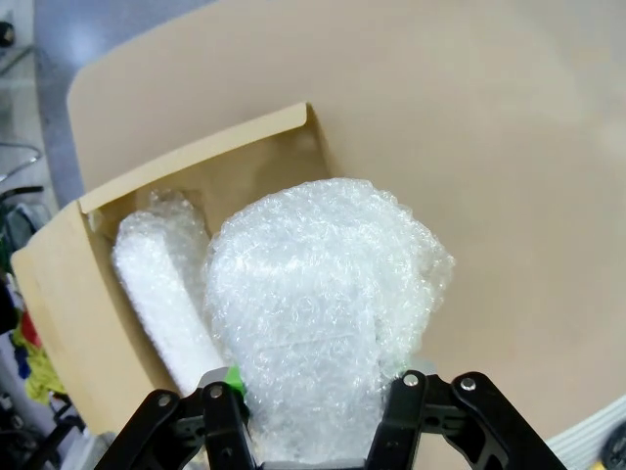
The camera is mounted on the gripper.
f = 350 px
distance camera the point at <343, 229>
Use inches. 4.3 in
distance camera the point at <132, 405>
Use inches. 10.3 in
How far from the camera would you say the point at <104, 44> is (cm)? 109.4 cm
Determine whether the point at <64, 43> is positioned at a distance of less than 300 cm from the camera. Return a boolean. true
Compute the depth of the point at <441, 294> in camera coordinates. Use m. 0.311 m
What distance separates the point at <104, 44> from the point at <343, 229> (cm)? 152.4 cm
